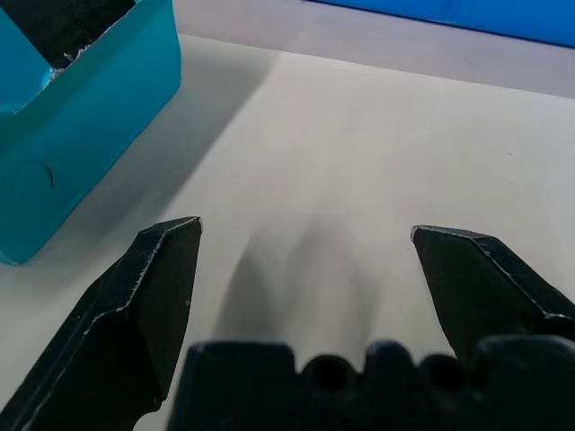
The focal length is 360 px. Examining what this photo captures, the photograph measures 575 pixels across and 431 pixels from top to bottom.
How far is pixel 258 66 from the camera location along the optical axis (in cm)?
20.0

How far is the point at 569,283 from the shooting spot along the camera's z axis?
12.2cm

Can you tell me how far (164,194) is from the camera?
0.463 ft

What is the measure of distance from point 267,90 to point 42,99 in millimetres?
105

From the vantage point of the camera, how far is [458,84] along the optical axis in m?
0.203

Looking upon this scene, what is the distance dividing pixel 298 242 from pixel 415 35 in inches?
7.25

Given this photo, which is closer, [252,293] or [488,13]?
[252,293]

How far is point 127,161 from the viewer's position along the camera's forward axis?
153mm

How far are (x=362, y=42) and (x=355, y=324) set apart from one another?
0.187 meters

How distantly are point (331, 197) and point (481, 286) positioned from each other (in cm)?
7.7

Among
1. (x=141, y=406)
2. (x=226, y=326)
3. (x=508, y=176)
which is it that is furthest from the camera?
(x=508, y=176)

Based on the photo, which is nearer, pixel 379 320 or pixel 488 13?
pixel 379 320

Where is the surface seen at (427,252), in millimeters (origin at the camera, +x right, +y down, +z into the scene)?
(39, 10, 95)

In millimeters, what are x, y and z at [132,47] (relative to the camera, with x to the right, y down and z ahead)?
(-59, -66, 137)

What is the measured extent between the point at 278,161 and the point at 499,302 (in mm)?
105

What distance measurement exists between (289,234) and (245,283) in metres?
0.025

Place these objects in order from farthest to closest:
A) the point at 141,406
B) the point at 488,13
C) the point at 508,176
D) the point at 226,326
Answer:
the point at 488,13 > the point at 508,176 > the point at 226,326 > the point at 141,406

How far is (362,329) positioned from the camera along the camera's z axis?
0.361 feet

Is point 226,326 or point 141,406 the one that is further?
point 226,326

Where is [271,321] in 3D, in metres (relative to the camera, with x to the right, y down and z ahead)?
(-0.003, 0.033, 0.111)

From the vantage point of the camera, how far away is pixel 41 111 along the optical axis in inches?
4.42

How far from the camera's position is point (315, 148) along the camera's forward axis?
16.1 centimetres

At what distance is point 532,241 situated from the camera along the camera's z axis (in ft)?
0.435
